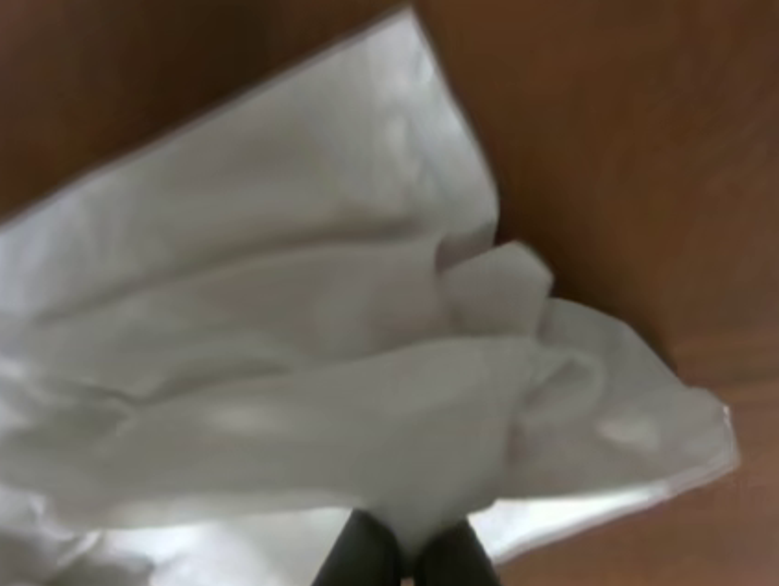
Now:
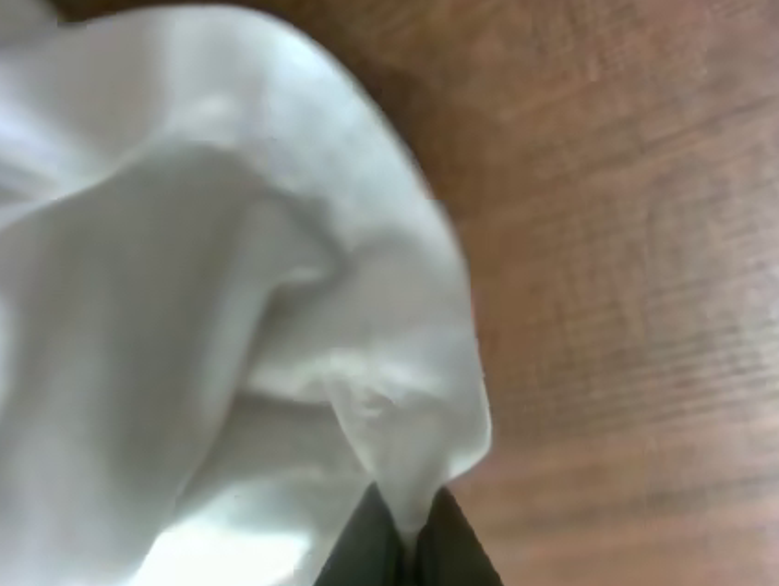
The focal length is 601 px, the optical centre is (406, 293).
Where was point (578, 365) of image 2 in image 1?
out of view
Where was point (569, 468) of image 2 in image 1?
[767, 333]
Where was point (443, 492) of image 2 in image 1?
on the gripper
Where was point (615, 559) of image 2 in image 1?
out of view
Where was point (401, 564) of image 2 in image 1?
on the gripper
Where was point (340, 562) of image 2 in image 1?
on the gripper
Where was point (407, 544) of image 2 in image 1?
on the gripper
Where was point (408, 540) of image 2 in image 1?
on the gripper
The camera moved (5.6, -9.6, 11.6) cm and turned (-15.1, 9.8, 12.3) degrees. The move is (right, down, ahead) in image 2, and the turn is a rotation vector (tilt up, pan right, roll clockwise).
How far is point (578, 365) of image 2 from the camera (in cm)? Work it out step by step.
Match in image 1: out of view, so can't triangulate
Depth ≈ 9.4 cm
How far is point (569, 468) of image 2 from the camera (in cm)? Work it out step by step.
Match in image 1: (767, 333)
Lens distortion: small
Corrected for the turn = (767, 333) rotated by (15.1, -9.8, -12.3) degrees = (632, 113)
Disparity in y = 113 - 468 = -355 px
Pixels from centre = 113 - 293 = -180 px
Depth = (focal length * move down - pixels from centre * move ahead) / disparity = (601 * (-9.6) - (-180) * 11.6) / (-355) = (-5769.6 - (-2088)) / (-355) = -3681.6 / (-355) = 10.4 cm
